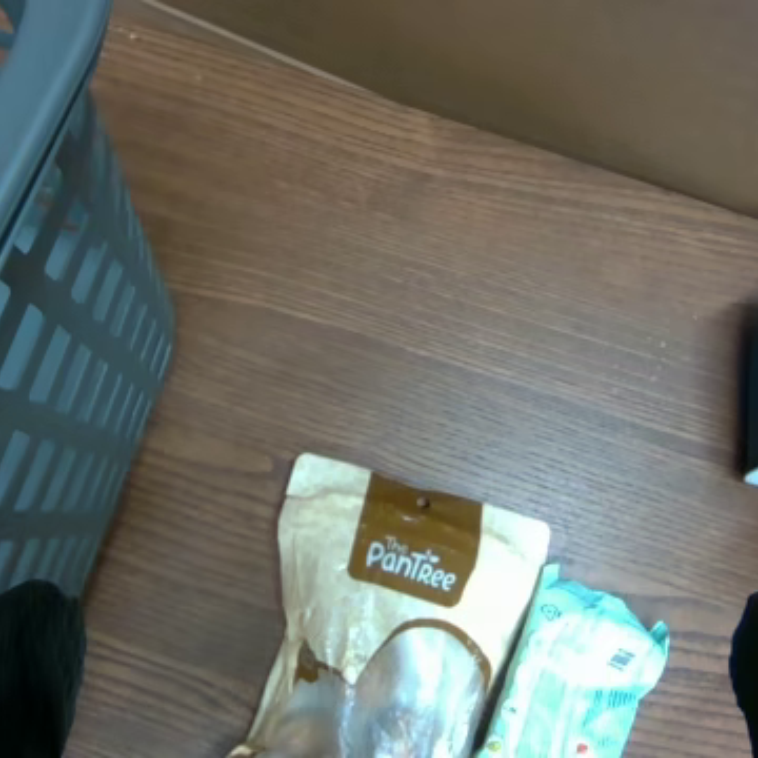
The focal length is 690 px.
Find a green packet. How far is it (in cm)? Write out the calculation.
Pixel: (590, 660)
Edges: (513, 659), (636, 703)
Apparent span = √((636 - 513)² + (703 - 659)²) = 131 px
Real span ≈ 7.3 cm
Distance = focal length · real span / apparent span = 690 · 7.3 / 131 = 38.5 cm
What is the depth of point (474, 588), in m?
0.378
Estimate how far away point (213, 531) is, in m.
0.398
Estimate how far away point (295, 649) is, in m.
0.367
